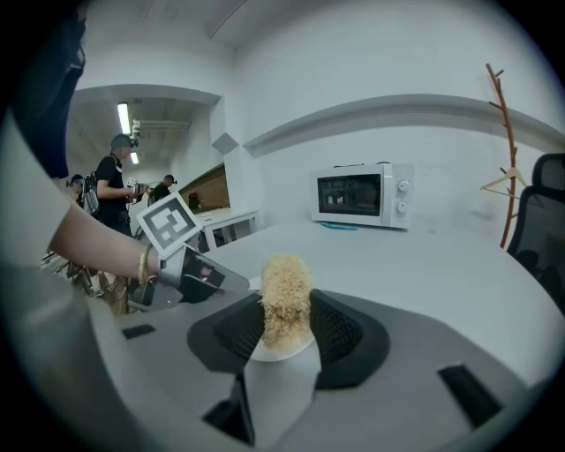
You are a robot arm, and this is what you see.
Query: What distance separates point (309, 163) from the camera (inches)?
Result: 42.8
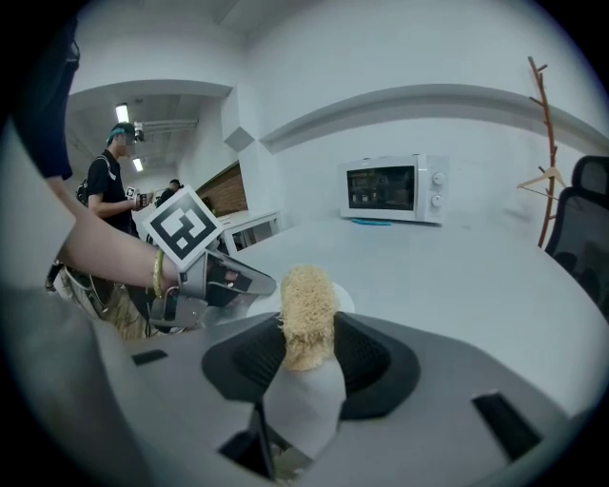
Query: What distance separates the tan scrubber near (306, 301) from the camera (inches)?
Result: 4.3
